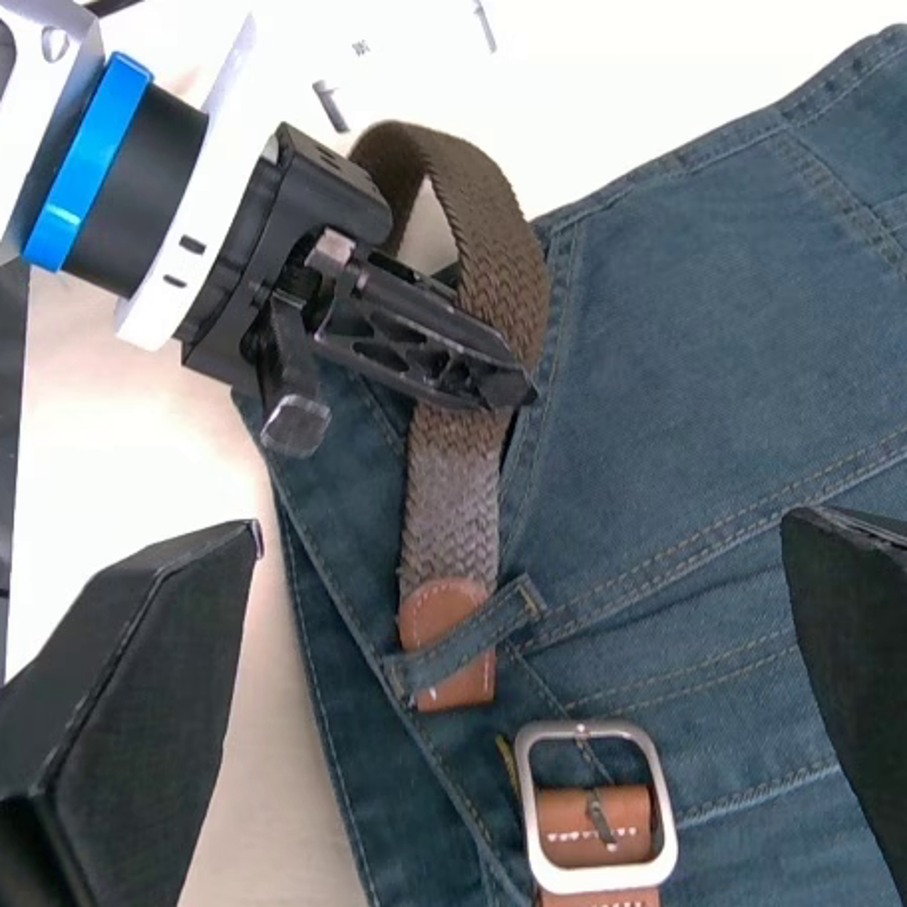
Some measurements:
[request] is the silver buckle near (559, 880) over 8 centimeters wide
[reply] nope
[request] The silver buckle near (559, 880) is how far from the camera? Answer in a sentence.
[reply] I'd estimate 20.3 centimeters.
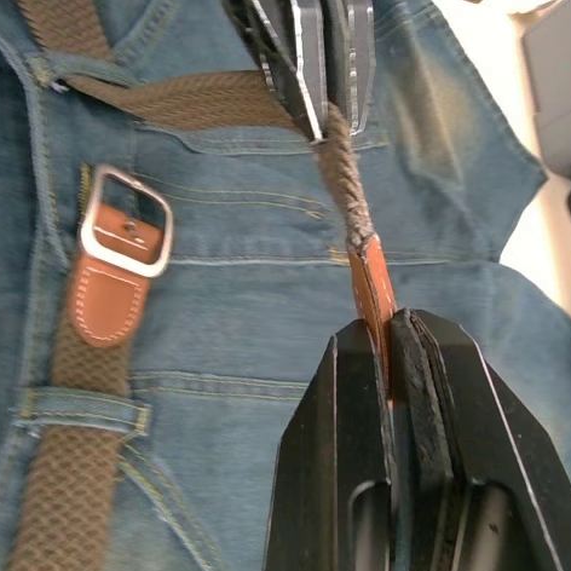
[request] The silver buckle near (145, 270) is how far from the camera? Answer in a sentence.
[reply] I'd estimate 20.5 centimeters.
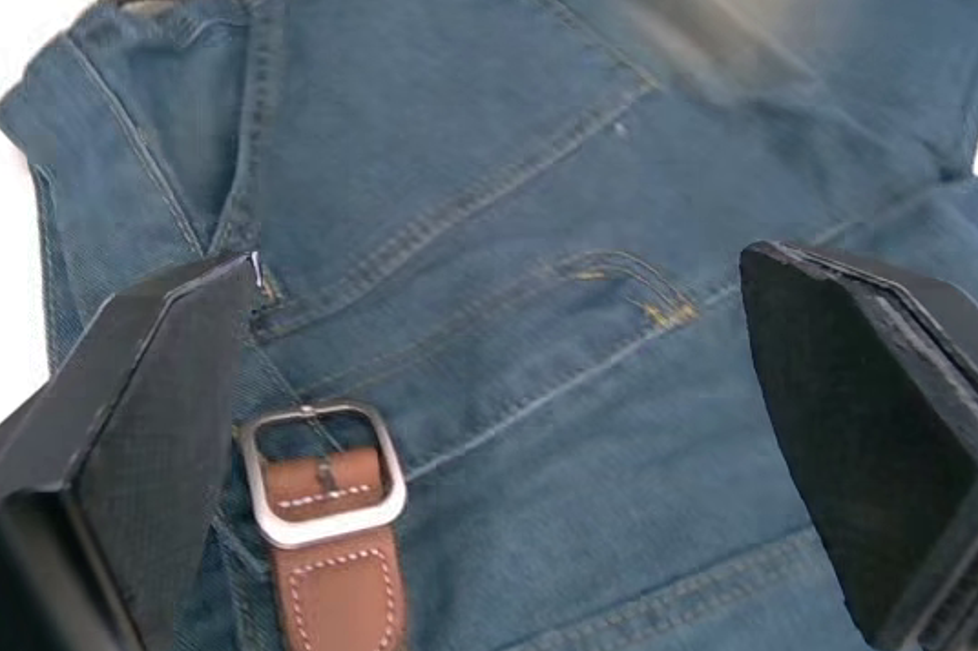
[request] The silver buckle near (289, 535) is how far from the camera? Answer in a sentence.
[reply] I'd estimate 18.8 centimeters.
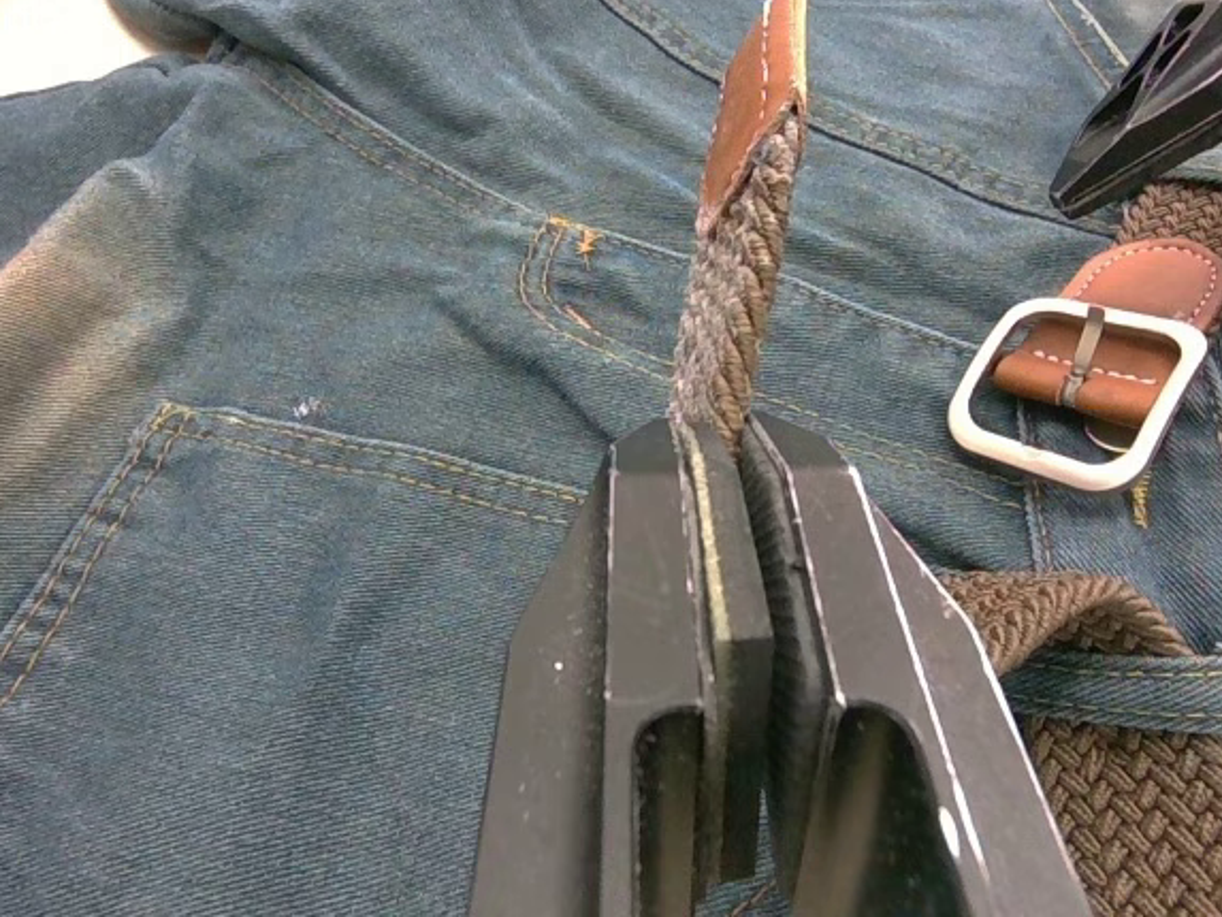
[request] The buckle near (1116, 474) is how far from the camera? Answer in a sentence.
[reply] I'd estimate 17.3 centimeters.
